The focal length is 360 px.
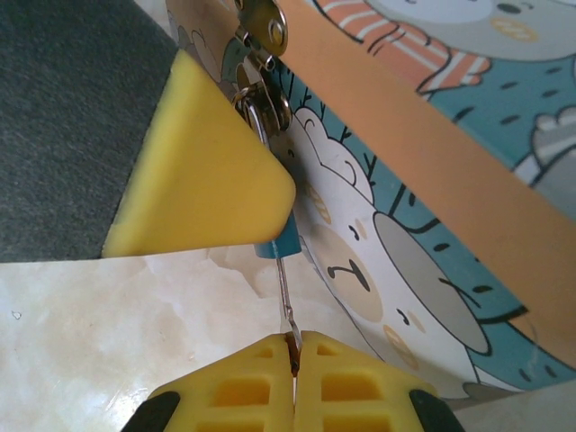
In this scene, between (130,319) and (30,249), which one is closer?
(30,249)

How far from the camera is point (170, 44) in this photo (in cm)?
5.4

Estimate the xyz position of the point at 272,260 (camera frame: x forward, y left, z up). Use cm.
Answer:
(16.4, 0.7, -1.9)

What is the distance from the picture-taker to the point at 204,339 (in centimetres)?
15.7

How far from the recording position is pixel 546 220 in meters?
0.041

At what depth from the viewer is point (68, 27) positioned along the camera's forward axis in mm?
50

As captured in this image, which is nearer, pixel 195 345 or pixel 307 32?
pixel 307 32

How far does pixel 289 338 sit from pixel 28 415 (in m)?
0.155

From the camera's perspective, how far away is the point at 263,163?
72mm

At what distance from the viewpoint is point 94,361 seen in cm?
16.5

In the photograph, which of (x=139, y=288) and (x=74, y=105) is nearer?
(x=74, y=105)

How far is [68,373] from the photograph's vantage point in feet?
0.543

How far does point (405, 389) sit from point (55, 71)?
7.7 cm

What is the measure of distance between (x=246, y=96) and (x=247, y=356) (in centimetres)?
6.1

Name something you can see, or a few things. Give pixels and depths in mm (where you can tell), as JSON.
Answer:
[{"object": "padlock", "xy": [283, 245], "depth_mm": 87}, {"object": "thin key", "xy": [286, 301]}]

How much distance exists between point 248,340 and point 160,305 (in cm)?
4.8

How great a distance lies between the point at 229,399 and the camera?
73 millimetres

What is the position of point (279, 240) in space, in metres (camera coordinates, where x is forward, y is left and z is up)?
(0.086, 0.002, -0.005)
